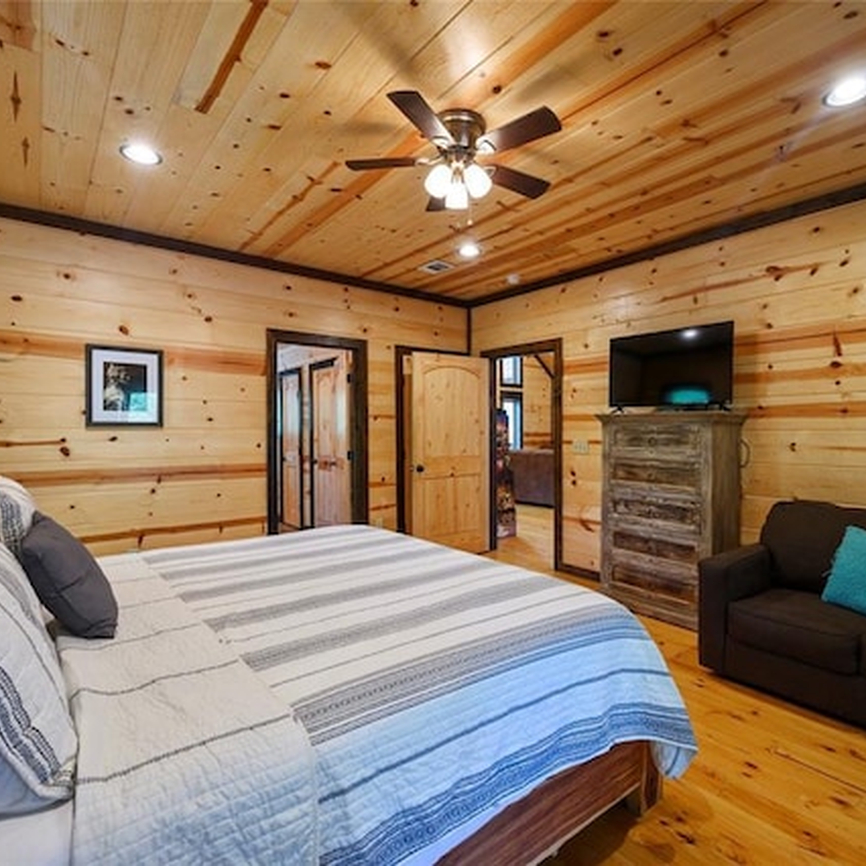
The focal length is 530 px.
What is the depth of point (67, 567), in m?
1.470
